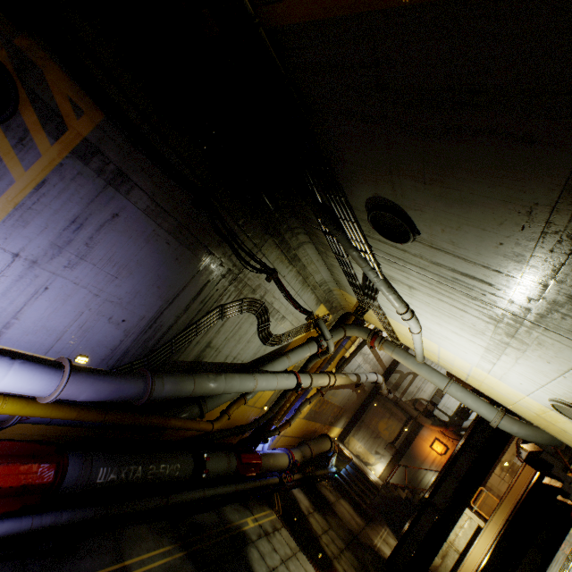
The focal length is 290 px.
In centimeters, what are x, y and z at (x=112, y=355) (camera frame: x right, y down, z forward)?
(-348, 139, 572)

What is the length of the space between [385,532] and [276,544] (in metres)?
10.3

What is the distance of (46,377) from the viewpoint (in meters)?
3.89

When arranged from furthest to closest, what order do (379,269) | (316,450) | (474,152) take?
(316,450)
(379,269)
(474,152)

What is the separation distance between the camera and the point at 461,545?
1445 centimetres

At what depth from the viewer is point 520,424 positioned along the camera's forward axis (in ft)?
27.2

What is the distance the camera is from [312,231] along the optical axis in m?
7.10

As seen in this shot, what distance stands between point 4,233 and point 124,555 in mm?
5684

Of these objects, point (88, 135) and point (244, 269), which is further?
point (244, 269)

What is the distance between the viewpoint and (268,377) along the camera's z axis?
8102 millimetres

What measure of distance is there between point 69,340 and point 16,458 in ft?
6.02

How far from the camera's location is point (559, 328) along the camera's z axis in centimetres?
384

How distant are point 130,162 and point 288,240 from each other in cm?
416

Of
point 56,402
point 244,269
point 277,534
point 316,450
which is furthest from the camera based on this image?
point 316,450

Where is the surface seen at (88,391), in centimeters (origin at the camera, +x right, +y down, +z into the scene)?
(-302, 162, 438)

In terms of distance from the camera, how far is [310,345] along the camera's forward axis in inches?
395

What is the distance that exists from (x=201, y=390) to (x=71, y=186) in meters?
4.39

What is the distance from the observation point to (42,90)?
3504 millimetres

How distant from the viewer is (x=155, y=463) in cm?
640

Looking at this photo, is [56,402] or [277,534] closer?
[56,402]

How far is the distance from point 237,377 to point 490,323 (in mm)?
5461

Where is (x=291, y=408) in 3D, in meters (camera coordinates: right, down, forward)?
(0.27, 5.77, 13.44)

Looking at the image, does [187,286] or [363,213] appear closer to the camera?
[363,213]
